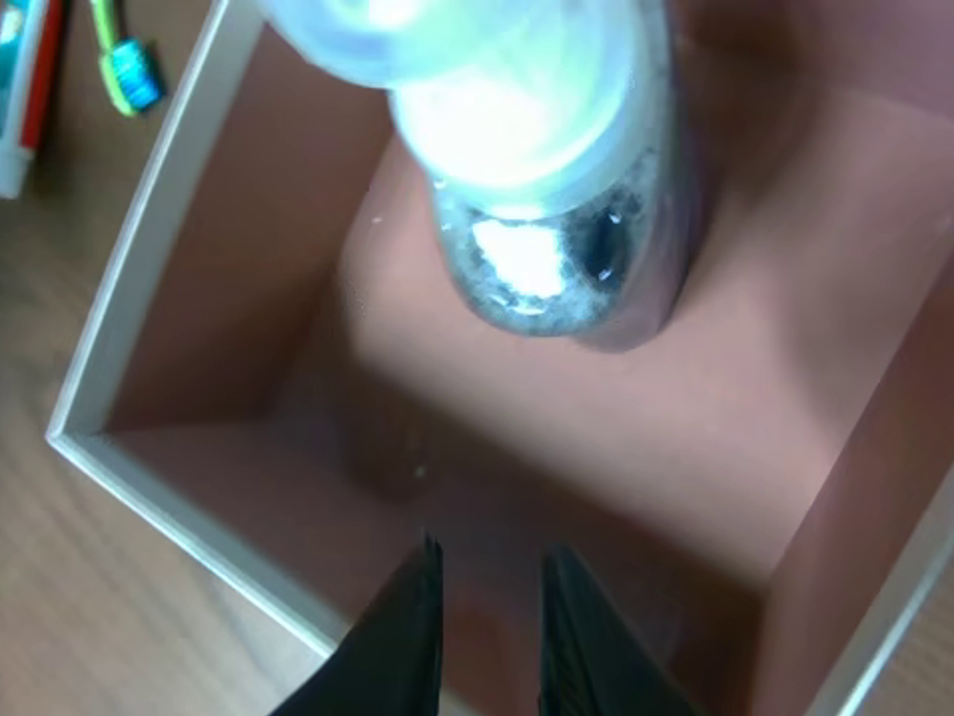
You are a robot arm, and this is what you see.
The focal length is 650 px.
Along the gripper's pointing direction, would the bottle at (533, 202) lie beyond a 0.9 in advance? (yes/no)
yes
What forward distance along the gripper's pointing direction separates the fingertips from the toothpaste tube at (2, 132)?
In the gripper's forward direction, the gap from the tips to the toothpaste tube at (2, 132) measures 9.0 in.
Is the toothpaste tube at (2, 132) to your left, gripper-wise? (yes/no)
yes
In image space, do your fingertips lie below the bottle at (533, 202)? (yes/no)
Yes.
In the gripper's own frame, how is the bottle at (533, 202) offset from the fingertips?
Using the gripper's own axes, the move from the fingertips to the bottle at (533, 202) is 0.3 in to the right, 2.0 in up and 1.4 in forward.
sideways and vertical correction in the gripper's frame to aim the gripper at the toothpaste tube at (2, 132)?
To line the gripper up with the toothpaste tube at (2, 132) in its own frame, it should move 8.7 in to the left and 1.7 in up.
